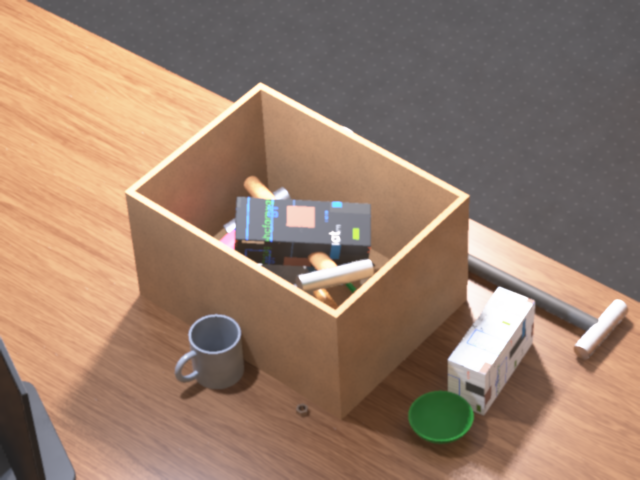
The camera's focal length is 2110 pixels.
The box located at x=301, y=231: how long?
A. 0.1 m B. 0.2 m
B
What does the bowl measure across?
0.1 m.
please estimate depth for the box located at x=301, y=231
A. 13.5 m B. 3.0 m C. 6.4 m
B
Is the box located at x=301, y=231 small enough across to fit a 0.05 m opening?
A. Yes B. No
B
